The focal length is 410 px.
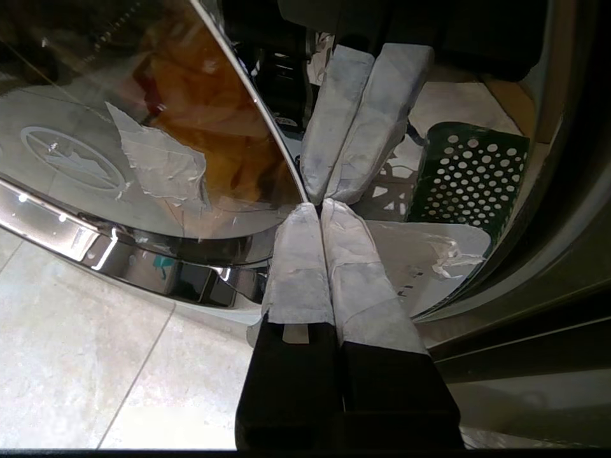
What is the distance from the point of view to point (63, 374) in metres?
0.778

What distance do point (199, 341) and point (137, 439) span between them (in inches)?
7.87

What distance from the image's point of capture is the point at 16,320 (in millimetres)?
817

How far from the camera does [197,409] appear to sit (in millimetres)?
762

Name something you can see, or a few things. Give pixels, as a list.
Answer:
- laundry basket (470, 178)

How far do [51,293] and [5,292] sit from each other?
10.1 centimetres

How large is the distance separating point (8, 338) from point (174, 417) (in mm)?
378

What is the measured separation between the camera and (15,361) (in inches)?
30.92

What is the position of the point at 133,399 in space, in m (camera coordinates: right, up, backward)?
(-0.325, -0.320, -0.766)

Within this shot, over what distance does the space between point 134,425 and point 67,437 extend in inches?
4.87

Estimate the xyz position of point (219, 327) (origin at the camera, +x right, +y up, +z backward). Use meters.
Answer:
(-0.172, -0.194, -0.816)

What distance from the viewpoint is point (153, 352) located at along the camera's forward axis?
0.799m

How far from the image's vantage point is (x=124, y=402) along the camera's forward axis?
2.502 feet

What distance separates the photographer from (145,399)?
766mm

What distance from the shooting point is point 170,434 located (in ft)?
2.442
